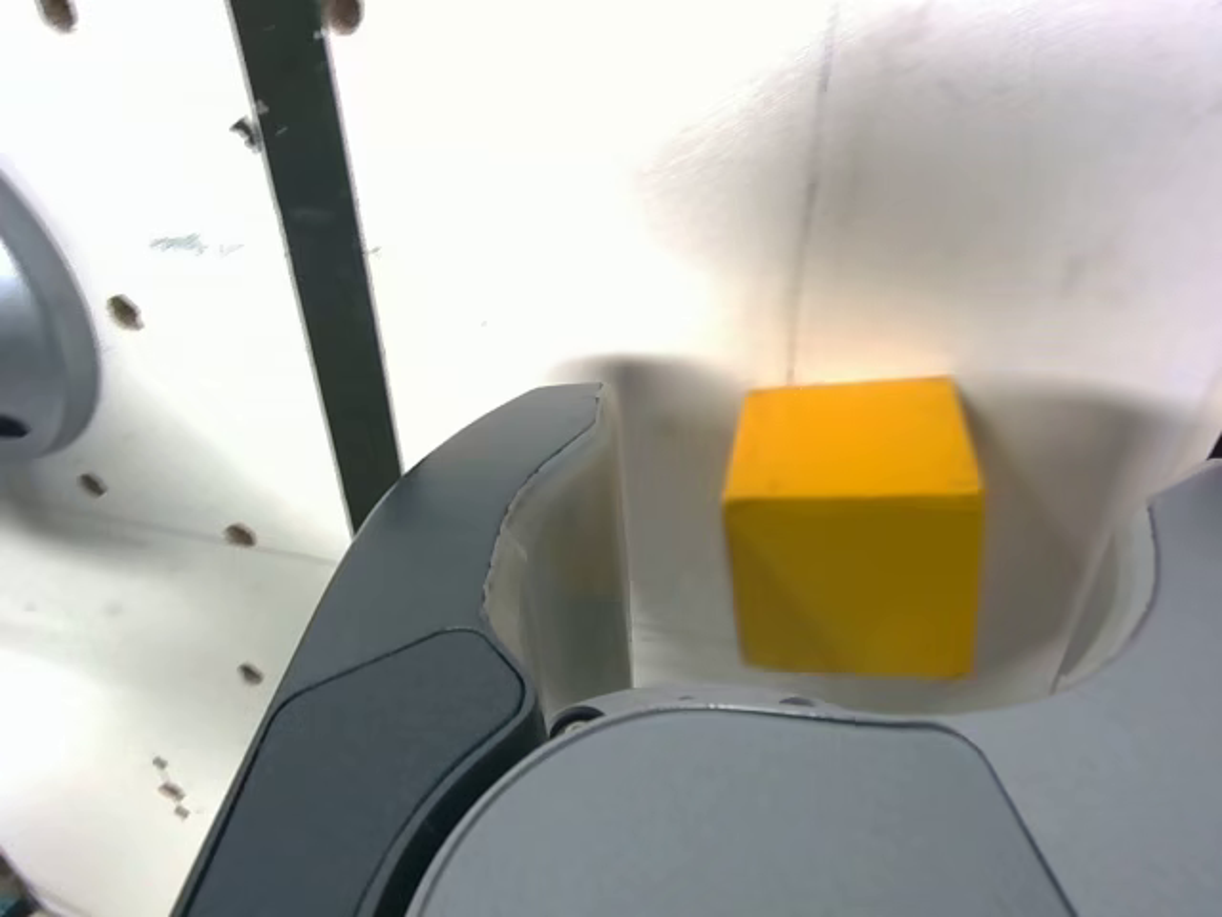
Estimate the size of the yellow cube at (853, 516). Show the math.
Actual span ~ 5.5 cm
Edges: (853, 383), (853, 673)
Span in the image = 673 - 383 = 290 px
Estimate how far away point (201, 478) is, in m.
0.212
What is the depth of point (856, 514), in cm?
11.7
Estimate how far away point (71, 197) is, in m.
0.173
